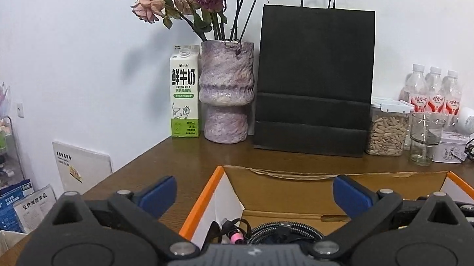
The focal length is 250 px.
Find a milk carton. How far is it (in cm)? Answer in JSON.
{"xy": [185, 59], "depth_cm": 58.5}
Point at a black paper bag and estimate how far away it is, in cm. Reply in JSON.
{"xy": [316, 54], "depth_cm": 51.5}
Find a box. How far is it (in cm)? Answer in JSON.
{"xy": [450, 151], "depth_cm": 46.7}
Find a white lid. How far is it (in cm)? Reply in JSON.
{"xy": [386, 105], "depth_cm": 49.9}
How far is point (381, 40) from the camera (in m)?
0.574
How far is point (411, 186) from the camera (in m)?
0.284
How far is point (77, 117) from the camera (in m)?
0.830
